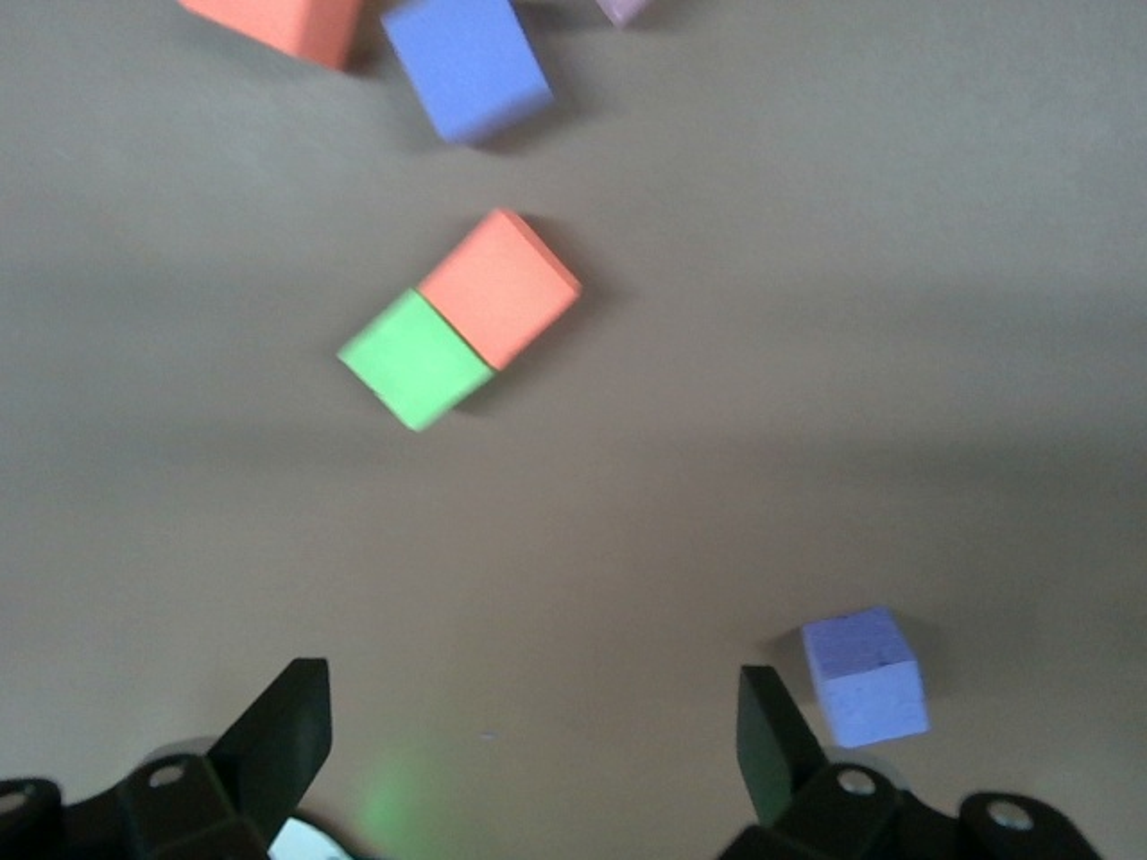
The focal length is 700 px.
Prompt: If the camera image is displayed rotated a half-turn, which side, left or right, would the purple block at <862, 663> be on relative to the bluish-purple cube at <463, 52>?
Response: left

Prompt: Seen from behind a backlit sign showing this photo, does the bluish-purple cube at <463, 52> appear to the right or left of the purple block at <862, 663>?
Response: right

